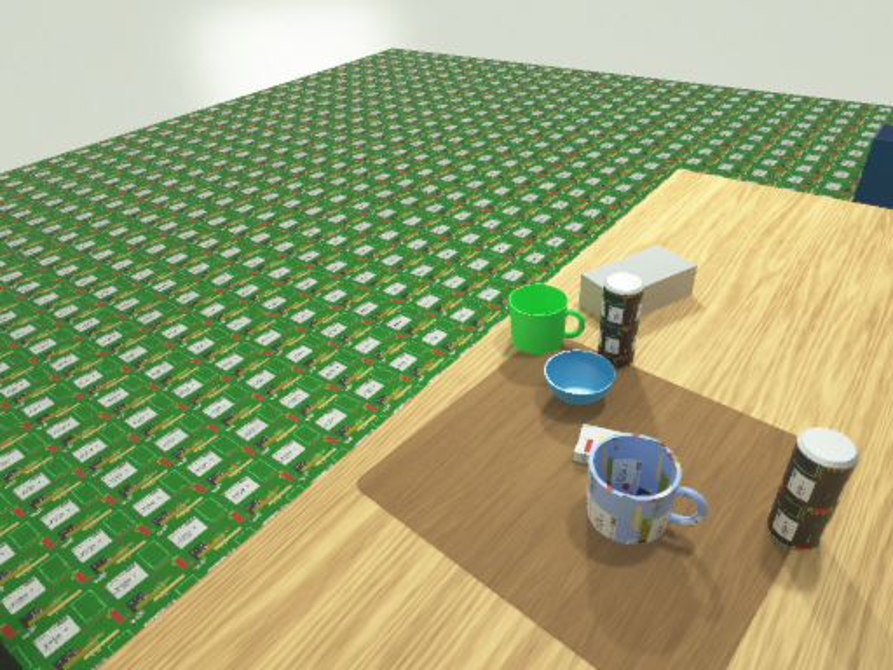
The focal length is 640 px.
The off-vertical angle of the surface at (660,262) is 90°.
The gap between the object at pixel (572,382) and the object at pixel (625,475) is 10.7cm.
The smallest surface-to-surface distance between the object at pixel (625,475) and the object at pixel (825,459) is 7.3cm.
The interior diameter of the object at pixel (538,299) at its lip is 8.6cm.
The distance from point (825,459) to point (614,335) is 33.9cm.
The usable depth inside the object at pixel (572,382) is 3.7cm.
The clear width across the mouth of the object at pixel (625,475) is 8.6cm.
